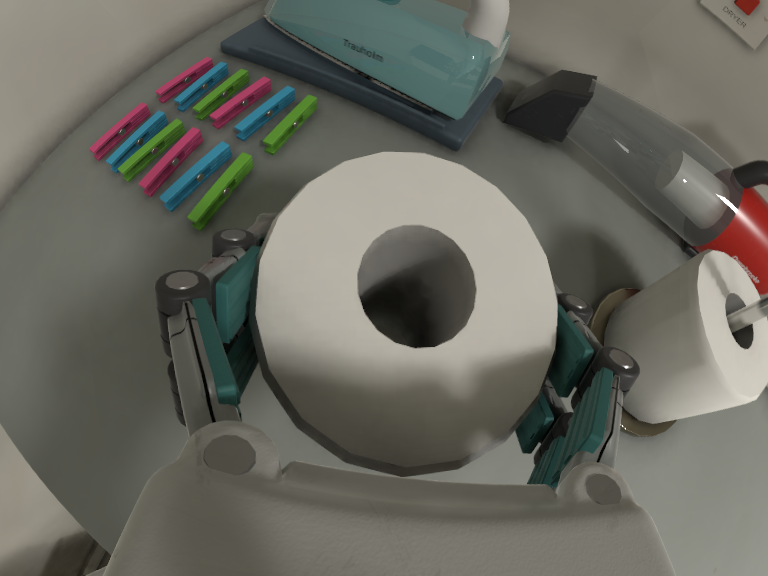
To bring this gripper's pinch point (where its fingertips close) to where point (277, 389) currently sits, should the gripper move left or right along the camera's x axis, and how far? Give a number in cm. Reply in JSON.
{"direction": "left", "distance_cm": 3.4}

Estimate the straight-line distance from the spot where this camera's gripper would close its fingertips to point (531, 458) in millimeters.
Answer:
166

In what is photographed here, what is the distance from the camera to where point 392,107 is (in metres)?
0.317

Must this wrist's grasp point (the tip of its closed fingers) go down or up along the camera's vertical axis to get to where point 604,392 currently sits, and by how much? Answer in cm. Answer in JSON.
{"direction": "down", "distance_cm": 2.0}

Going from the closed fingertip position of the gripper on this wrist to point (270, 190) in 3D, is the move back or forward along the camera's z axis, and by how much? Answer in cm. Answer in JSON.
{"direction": "forward", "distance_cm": 13.4}

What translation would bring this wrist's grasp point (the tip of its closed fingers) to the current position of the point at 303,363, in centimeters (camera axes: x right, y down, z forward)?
(-2.7, 1.4, -5.3)

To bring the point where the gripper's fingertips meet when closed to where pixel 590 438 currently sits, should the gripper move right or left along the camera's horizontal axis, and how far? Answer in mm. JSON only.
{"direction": "right", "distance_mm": 37}

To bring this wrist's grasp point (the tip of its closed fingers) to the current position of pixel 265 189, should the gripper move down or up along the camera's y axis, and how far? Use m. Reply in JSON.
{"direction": "up", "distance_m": 0.084}

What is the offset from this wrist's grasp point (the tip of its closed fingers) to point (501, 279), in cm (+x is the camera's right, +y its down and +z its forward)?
(3.1, -0.9, -3.5)

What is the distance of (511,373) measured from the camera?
0.102 meters

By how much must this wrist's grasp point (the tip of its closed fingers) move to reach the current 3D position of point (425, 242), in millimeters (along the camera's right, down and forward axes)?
(8, -21, -23)

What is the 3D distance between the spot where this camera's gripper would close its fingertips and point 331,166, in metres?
0.191

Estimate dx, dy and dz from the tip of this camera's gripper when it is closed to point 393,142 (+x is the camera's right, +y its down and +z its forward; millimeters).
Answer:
(3, -136, 171)

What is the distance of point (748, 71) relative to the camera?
0.234 metres

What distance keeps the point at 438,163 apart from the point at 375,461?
0.100 m

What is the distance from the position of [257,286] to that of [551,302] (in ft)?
0.297

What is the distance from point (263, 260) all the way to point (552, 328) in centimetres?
9.0

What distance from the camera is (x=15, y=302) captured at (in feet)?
0.693

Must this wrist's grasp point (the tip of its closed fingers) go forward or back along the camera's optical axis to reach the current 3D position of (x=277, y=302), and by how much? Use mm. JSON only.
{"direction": "back", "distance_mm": 47}

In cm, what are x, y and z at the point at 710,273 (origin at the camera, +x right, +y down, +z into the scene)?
(21.1, -0.9, 17.9)
